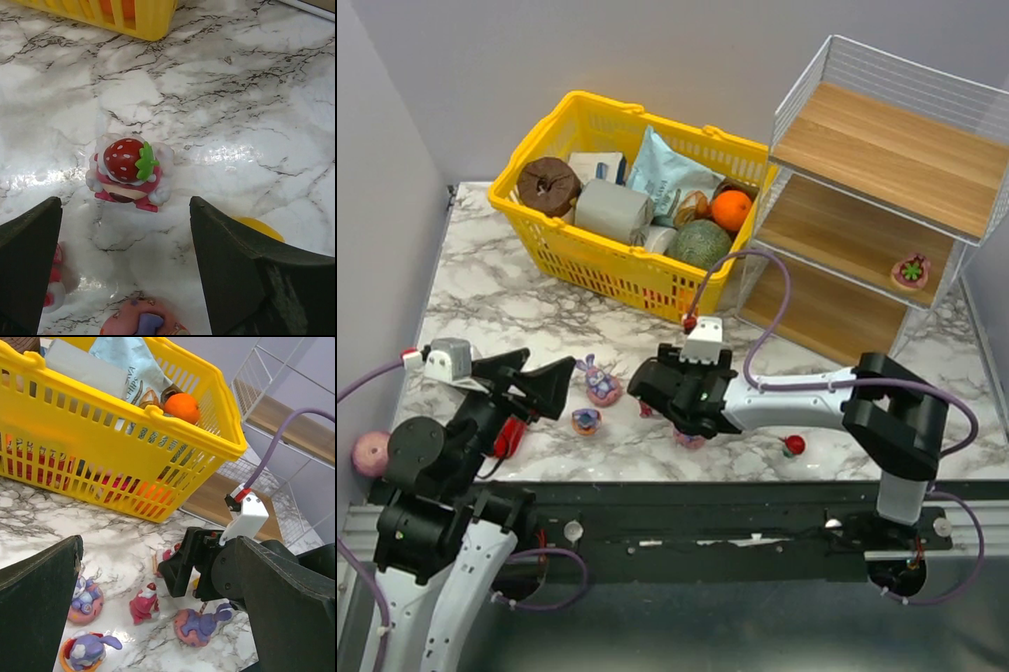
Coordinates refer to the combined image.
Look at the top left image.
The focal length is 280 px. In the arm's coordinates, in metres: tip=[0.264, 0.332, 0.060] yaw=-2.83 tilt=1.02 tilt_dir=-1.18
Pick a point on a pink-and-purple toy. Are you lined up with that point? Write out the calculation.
Pink-and-purple toy: at (144, 322)
Going straight down, the gripper lands at: (127, 205)
Gap right in the image ≈ 0.008 m
Gap up in the image ≈ -0.070 m
Image right, in the arm's axes = (cos(yaw), sin(yaw)) = (cos(-2.83), sin(-2.83)) = (-0.952, -0.307)
Image up, in the arm's axes = (-sin(yaw), cos(yaw)) = (0.307, -0.952)
Move = gap right × image right + gap up × image up = 0.008 × (-0.952, -0.307) + (-0.070) × (0.307, -0.952) = (-0.029, 0.064) m
Target = tip + move = (0.264, 0.332) + (-0.029, 0.064) = (0.235, 0.396) m
Distance to move = √((-0.029)² + 0.064²) = 0.070 m
Lined up (within 0.02 m)? 0.070 ≥ 0.02, so no
